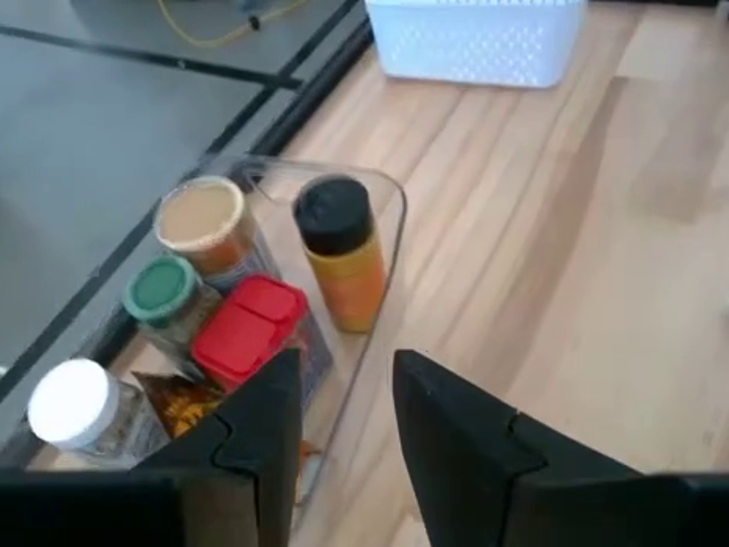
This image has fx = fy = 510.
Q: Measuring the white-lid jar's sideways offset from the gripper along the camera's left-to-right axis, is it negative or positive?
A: negative
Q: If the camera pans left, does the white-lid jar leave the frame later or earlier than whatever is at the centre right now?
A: later
